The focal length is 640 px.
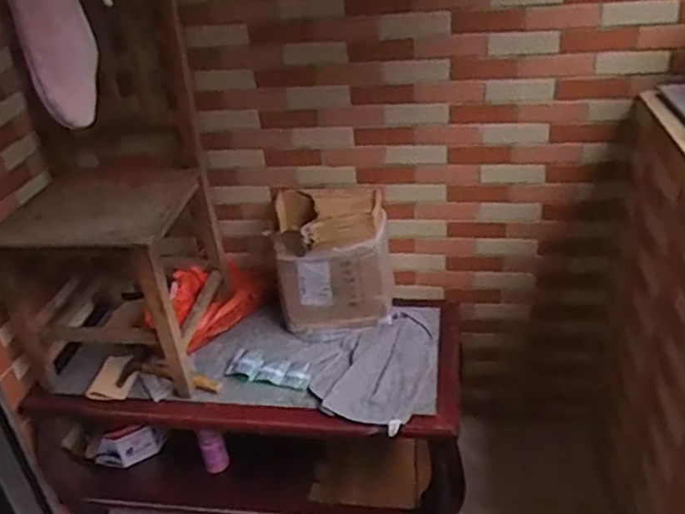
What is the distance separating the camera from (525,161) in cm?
155.6

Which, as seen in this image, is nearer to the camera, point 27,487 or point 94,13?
point 94,13

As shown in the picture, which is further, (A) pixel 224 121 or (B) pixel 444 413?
(A) pixel 224 121

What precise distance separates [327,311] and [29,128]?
0.829 m

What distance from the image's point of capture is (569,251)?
1652 mm

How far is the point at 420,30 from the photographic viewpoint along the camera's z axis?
1.408 meters

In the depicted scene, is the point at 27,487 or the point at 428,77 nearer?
the point at 428,77

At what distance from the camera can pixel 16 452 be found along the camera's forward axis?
5.336ft

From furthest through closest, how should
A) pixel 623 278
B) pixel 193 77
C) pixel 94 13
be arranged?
pixel 623 278, pixel 193 77, pixel 94 13

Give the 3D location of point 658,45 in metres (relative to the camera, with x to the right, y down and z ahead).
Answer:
(0.674, -0.451, 1.387)

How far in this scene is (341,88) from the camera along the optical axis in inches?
59.03

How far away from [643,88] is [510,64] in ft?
0.968

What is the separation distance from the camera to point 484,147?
61.10 inches

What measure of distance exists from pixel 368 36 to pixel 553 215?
0.637 metres

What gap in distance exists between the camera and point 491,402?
192.2cm

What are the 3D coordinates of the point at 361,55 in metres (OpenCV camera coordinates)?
(0.043, -0.458, 1.467)

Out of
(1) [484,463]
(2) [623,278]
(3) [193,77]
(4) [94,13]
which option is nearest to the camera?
(4) [94,13]

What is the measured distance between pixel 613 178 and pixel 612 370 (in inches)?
21.05

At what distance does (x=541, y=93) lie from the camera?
147.1cm

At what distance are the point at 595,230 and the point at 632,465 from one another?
0.557 m

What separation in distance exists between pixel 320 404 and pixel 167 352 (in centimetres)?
36.0

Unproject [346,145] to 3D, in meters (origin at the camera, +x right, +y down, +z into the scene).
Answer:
(0.010, -0.275, 1.586)

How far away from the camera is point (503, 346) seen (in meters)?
1.857
